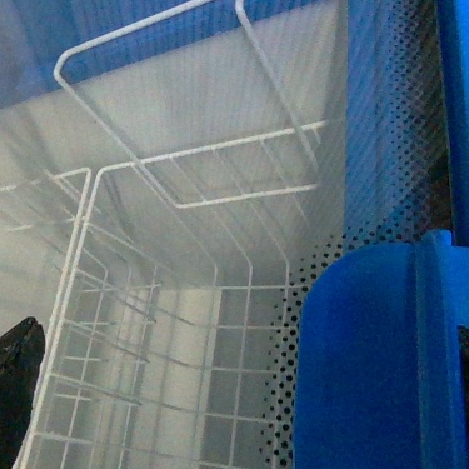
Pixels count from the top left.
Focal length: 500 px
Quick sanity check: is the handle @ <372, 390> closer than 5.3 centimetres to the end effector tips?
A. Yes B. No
A. Yes

